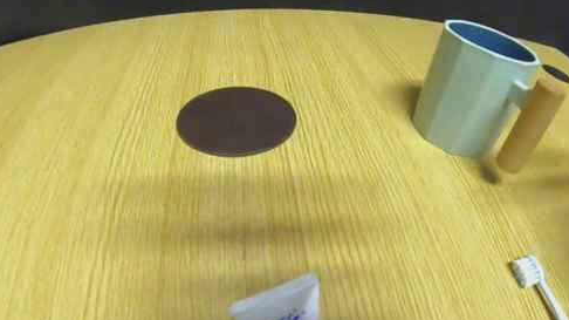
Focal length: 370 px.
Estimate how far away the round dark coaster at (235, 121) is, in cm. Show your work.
True size ≈ 9.7 cm
Edges: (176, 122), (296, 122)
Apparent size = 296 - 176 = 120 px
Distance = focal length × true size / apparent size = 370 × 9.7 / 120 = 29.9 cm
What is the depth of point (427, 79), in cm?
27.2
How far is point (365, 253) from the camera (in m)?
0.217
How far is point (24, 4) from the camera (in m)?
0.348
